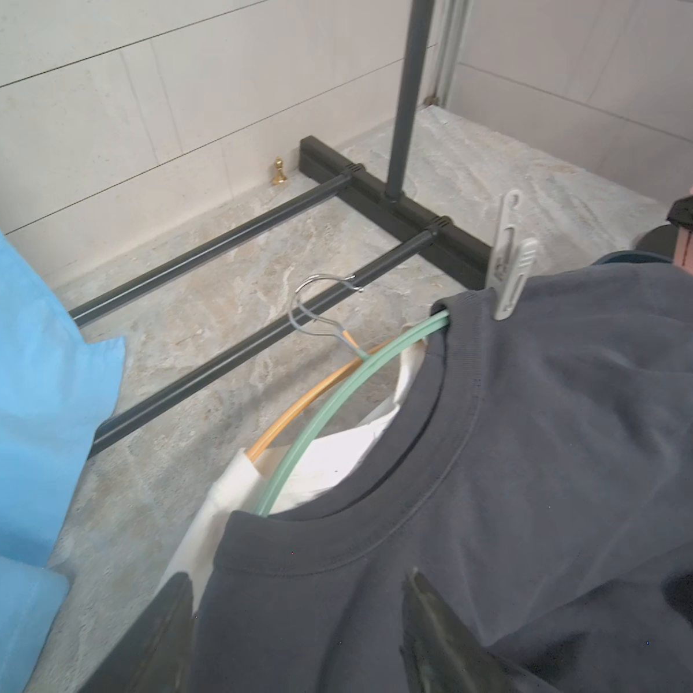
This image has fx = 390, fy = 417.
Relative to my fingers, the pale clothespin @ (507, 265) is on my right.
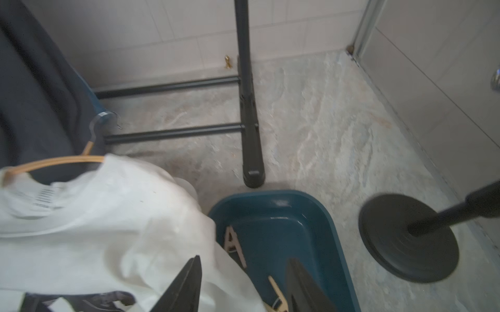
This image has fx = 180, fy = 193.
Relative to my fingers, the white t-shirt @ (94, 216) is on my left.
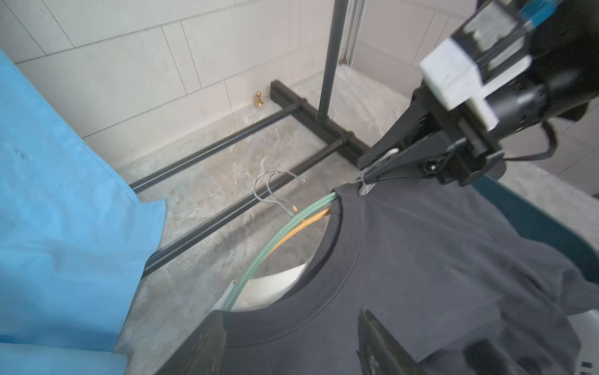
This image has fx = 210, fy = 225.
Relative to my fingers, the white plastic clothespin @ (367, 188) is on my right.
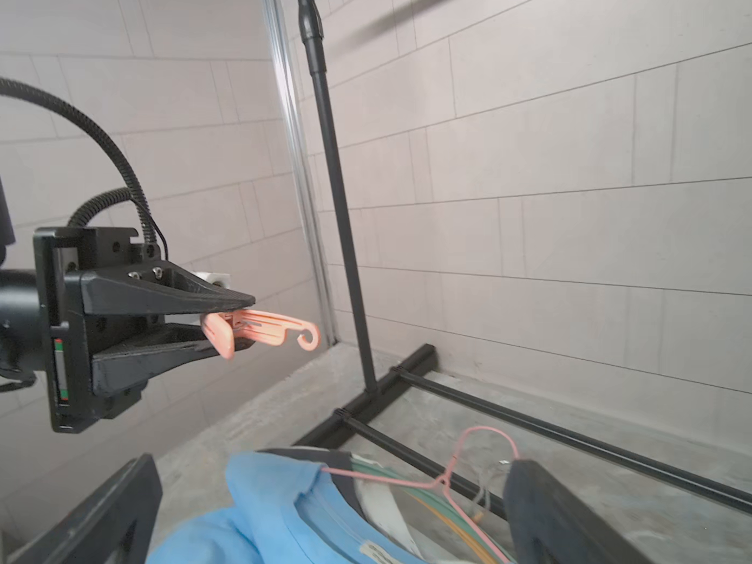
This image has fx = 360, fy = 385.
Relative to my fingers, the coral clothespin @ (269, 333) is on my left.
